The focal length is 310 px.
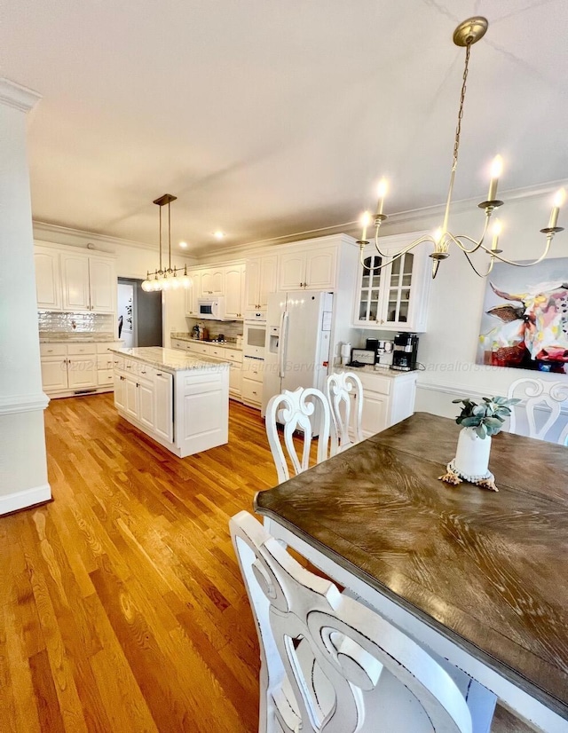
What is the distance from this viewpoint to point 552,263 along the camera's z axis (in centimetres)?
268

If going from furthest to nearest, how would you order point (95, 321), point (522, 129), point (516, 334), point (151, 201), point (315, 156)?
point (95, 321) → point (151, 201) → point (516, 334) → point (315, 156) → point (522, 129)

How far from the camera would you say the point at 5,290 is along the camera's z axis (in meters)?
1.92

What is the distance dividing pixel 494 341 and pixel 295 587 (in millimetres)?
3295

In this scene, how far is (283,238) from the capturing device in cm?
471

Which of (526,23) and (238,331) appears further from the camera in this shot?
(238,331)

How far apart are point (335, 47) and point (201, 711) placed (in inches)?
110

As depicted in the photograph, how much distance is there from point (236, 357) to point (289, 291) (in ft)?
5.28

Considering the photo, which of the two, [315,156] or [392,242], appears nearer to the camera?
[315,156]

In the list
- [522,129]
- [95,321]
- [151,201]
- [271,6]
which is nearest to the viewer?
[271,6]

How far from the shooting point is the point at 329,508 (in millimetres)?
1058

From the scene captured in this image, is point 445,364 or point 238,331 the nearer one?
point 445,364

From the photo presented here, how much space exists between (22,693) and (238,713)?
2.62ft

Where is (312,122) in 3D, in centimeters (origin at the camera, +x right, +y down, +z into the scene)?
(18, -154, 194)

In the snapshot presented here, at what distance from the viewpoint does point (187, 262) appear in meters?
6.44

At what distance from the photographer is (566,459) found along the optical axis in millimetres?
1508

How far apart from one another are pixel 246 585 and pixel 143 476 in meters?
2.35

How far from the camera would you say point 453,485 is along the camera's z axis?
1.24 meters

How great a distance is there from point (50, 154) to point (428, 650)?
3.80m

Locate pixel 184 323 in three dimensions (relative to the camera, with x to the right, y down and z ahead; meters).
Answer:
(-2.02, -0.87, 6.21)

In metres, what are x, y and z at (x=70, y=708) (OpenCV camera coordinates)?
(-0.76, 1.22, 1.10)

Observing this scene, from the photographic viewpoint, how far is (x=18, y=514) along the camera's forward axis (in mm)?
2105

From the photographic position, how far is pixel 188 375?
9.48 feet
